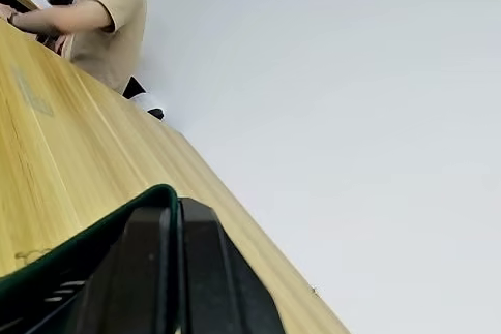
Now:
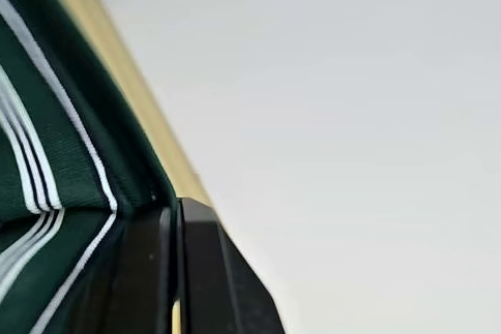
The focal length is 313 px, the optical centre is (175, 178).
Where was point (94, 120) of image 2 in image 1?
moved
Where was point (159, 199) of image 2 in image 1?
on the gripper
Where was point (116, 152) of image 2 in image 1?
moved
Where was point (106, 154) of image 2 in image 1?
moved
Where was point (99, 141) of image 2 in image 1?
moved
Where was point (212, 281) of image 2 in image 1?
on the gripper
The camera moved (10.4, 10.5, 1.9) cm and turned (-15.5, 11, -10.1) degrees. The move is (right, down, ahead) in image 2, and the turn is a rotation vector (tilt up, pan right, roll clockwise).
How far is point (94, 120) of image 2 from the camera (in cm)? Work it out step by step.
Match in image 1: it moved, so can't triangulate
Estimated depth ≈ 9.4 cm
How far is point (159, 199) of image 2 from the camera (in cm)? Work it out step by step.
Match in image 1: it moves with the camera, so can't triangulate
Estimated depth ≈ 9.2 cm
